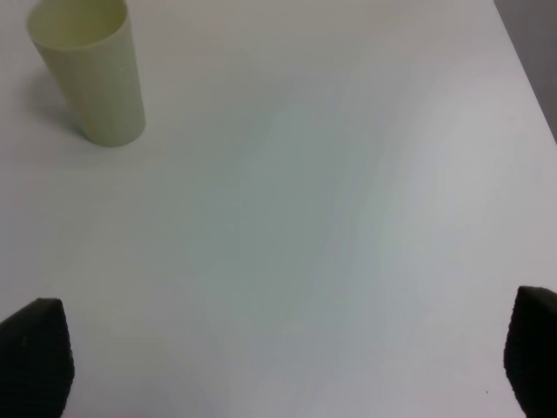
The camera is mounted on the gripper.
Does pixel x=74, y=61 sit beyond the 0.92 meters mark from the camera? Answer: no
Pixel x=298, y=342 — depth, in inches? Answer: 14.3 inches, roughly.
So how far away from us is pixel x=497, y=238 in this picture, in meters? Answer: Roughly 0.431 meters.
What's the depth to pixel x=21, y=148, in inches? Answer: Looks like 17.9 inches.
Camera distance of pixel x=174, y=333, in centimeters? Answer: Close to 36.2 centimeters.
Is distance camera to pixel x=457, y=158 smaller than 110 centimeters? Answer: yes
